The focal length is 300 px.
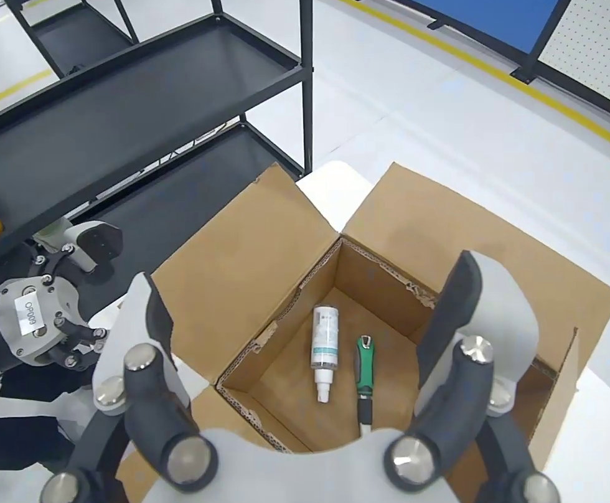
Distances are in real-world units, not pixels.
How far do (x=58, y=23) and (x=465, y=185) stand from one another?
2.282 meters

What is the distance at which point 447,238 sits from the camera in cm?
35.9

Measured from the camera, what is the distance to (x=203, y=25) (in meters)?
0.776

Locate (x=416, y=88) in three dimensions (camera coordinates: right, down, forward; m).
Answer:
(0.683, -0.992, 1.777)

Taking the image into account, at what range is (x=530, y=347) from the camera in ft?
0.249

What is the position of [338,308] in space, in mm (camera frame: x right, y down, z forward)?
(53, 100, 498)

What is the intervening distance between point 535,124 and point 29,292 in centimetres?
220.6

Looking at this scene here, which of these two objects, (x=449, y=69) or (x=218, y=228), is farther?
(x=449, y=69)

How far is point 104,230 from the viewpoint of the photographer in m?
0.306

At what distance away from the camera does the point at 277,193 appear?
360 millimetres

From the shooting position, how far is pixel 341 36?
207.1cm

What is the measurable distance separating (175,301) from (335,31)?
245.3 centimetres

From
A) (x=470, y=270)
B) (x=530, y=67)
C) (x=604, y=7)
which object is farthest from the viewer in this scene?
(x=530, y=67)

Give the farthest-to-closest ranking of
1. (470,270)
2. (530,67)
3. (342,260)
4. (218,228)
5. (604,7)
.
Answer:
(530,67) > (604,7) > (342,260) > (218,228) > (470,270)

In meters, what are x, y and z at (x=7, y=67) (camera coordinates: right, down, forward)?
(-2.016, -1.237, 1.895)

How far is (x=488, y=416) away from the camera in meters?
0.080

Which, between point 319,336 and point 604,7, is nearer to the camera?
point 319,336

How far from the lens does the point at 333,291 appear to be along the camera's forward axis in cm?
51.1

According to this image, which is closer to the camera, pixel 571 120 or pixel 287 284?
pixel 287 284

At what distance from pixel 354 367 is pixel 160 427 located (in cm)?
42.0

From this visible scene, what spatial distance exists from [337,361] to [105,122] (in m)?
0.641

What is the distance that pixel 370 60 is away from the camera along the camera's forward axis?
1.918 m

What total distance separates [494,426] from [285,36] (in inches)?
99.58
